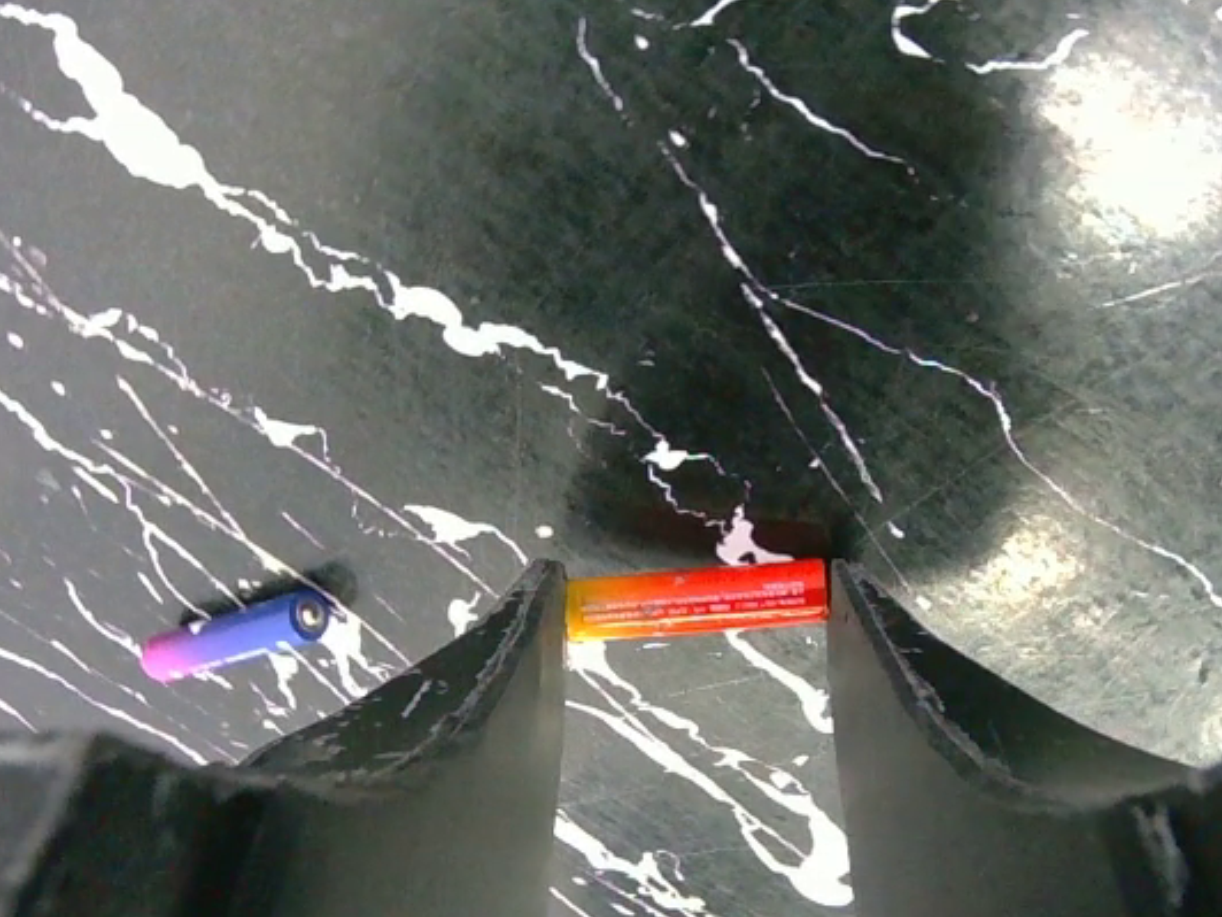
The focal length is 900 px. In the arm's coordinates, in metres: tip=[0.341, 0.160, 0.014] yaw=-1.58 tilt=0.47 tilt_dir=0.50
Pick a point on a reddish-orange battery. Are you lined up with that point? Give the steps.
Reddish-orange battery: pixel (699, 598)
Spot straight below the gripper: (705, 593)
Gap right in the picture ≈ -0.001 m
Gap up in the picture ≈ 0.000 m
Picture right, in the arm's axes = (cos(yaw), sin(yaw)) = (cos(-1.58), sin(-1.58)) = (-0.009, -1.000)
Picture up, in the arm's axes = (-sin(yaw), cos(yaw)) = (1.000, -0.009)
Move = gap right * picture right + gap up * picture up = -0.001 * (-0.009, -1.000) + 0.000 * (1.000, -0.009) = (0.000, 0.001) m
New position = tip + move = (0.341, 0.160) + (0.000, 0.001) = (0.341, 0.161) m
Distance to move = sqrt(0.000^2 + 0.001^2) = 0.001 m
Lined up (within 0.02 m)? 0.001 < 0.02, so yes
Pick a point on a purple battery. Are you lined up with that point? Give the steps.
Purple battery: pixel (237, 635)
Spot straight below the gripper: (705, 593)
Gap right in the picture ≈ -0.094 m
Gap up in the picture ≈ -0.021 m
Picture right, in the arm's axes = (cos(yaw), sin(yaw)) = (cos(-1.58), sin(-1.58)) = (-0.009, -1.000)
Picture up, in the arm's axes = (-sin(yaw), cos(yaw)) = (1.000, -0.009)
Move = gap right * picture right + gap up * picture up = -0.094 * (-0.009, -1.000) + (-0.021) * (1.000, -0.009) = (-0.020, 0.094) m
New position = tip + move = (0.341, 0.160) + (-0.020, 0.094) = (0.321, 0.254) m
Distance to move = sqrt((-0.020)^2 + 0.094^2) = 0.096 m
Lined up (within 0.02 m)? 0.096 >= 0.02, so no
